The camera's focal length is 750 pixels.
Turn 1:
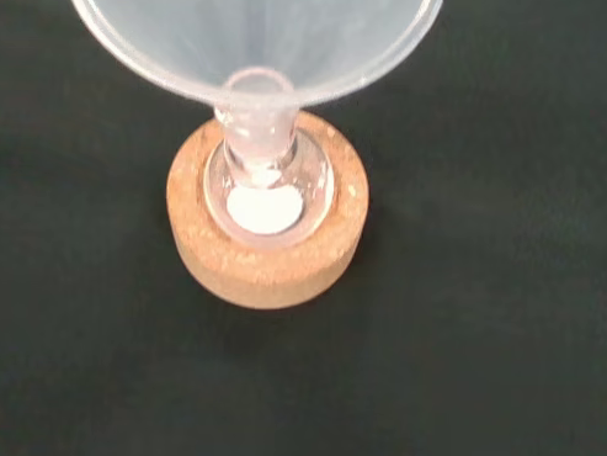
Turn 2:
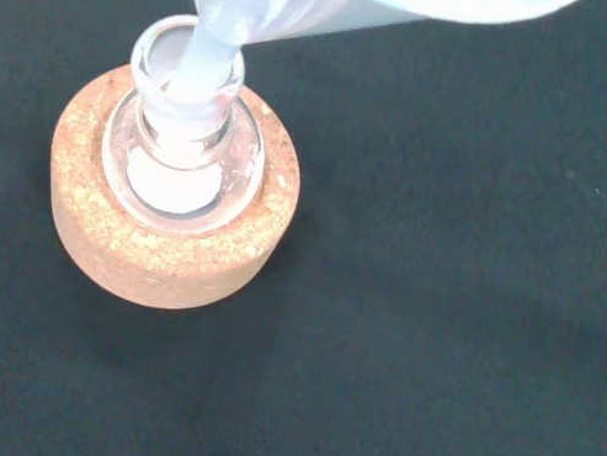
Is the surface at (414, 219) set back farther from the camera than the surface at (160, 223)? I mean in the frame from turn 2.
Yes.
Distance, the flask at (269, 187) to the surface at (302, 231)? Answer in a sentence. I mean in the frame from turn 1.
A straight line from the flask at (269, 187) to the surface at (302, 231) would be 0.8 inches long.
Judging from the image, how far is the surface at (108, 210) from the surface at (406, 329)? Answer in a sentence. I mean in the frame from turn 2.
Measured point to point, the surface at (108, 210) and the surface at (406, 329) are 4.5 inches apart.
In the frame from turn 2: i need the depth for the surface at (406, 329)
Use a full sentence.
The distance from the camera to the surface at (406, 329) comes out to 10.6 inches.
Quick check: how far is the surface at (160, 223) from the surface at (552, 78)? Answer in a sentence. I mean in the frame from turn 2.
The vector from the surface at (160, 223) to the surface at (552, 78) has a length of 8.1 inches.
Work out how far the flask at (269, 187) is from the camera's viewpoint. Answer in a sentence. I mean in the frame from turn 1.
The camera is separated from the flask at (269, 187) by 11.1 inches.
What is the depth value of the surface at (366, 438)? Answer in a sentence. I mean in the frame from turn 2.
Measured from the camera, the surface at (366, 438) is 9.8 inches away.
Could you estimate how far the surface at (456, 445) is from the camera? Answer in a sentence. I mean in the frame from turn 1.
Along the camera's viewing axis, the surface at (456, 445) is 11.3 inches out.
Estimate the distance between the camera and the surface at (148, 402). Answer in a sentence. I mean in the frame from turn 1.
Measured from the camera, the surface at (148, 402) is 11.2 inches away.
